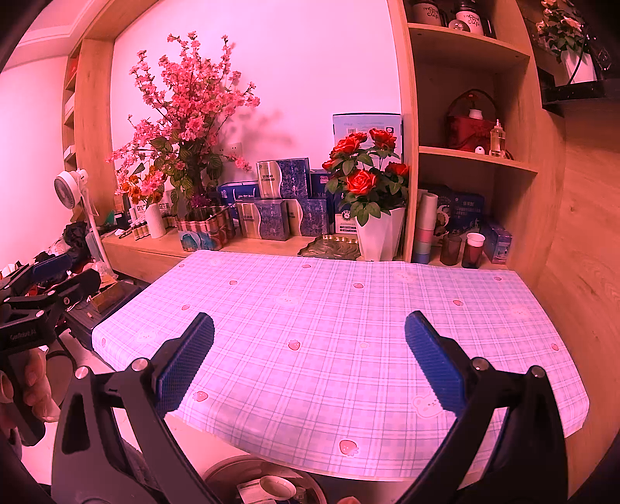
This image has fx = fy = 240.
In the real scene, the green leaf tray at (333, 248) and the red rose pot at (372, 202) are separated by 296 mm, point to point.
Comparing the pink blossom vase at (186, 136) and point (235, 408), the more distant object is the pink blossom vase at (186, 136).
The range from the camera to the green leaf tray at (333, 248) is 888 mm.
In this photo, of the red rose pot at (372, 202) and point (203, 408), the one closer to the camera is point (203, 408).
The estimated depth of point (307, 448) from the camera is 250 mm.
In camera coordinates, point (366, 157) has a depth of 586 mm.
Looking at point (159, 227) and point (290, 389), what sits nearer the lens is point (290, 389).
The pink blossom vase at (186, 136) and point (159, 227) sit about 589 mm from each other.
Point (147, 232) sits 1233 mm from the camera.
